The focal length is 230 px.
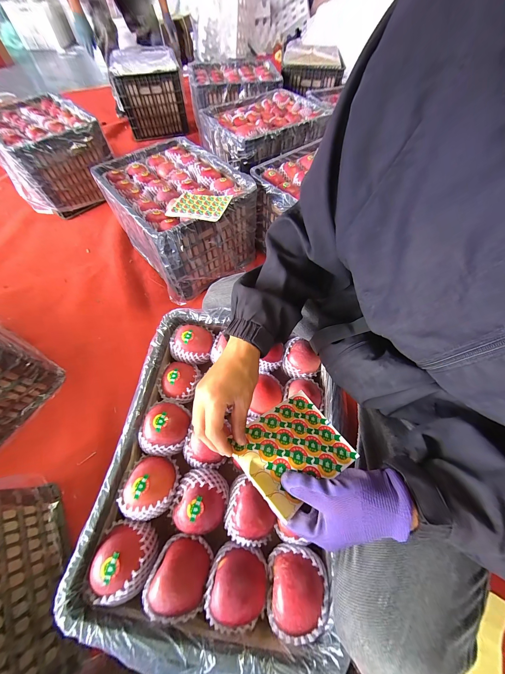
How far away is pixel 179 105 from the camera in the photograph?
1537 mm

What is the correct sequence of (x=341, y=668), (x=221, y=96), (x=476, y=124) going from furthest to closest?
(x=221, y=96)
(x=341, y=668)
(x=476, y=124)

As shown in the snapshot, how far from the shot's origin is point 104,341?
0.798m

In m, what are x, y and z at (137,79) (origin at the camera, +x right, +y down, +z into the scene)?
(-0.665, -1.481, 1.334)

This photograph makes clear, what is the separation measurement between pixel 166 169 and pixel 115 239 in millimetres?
389

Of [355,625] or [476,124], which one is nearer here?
[476,124]

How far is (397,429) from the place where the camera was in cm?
33.8

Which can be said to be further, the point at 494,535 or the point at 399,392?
the point at 399,392

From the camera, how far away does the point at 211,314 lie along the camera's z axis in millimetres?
512

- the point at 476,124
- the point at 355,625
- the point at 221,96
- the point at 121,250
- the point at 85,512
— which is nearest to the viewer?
the point at 476,124

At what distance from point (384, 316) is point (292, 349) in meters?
0.236

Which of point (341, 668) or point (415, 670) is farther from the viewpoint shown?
point (341, 668)

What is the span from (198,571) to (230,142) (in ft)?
4.342

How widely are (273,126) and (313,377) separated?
1.214 metres

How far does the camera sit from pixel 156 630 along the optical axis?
300 millimetres

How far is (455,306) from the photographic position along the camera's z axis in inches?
6.91

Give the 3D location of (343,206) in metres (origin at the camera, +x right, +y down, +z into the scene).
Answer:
(0.093, -0.134, 0.237)

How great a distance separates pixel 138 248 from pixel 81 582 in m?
1.012

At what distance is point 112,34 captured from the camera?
146.5 cm

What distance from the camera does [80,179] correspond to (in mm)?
1088

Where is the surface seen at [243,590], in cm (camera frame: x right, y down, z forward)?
(-1.2, 34.6, 31.5)

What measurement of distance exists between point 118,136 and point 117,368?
1.776 m

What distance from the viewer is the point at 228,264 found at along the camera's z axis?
919 mm
